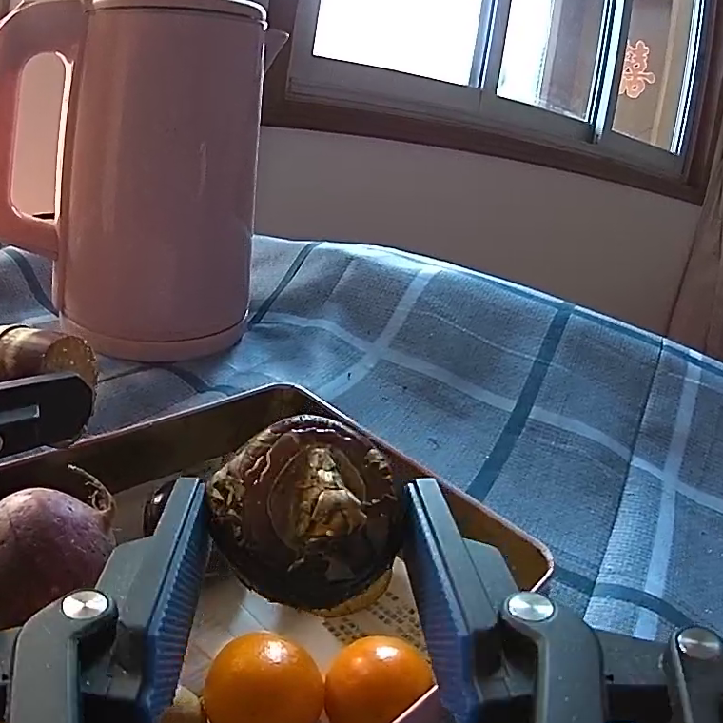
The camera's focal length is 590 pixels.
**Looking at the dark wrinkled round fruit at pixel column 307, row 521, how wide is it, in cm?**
My estimate is 3.6 cm.

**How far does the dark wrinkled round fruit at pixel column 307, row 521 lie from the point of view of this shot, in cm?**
About 10.2 cm from the camera.

